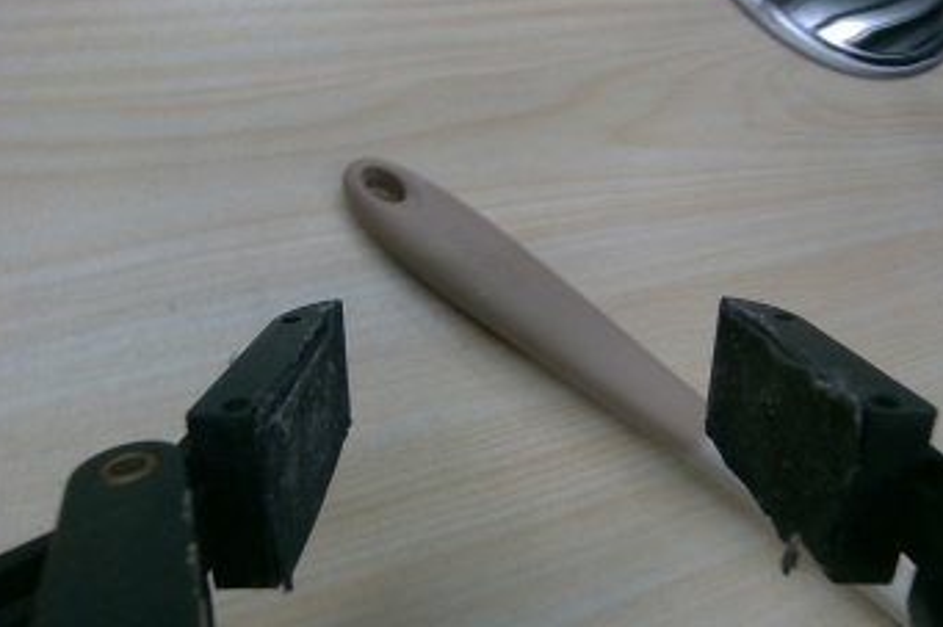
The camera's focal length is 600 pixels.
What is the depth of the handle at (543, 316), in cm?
16.6
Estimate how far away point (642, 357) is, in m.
0.169
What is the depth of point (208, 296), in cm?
15.4
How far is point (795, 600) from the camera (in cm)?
17.3
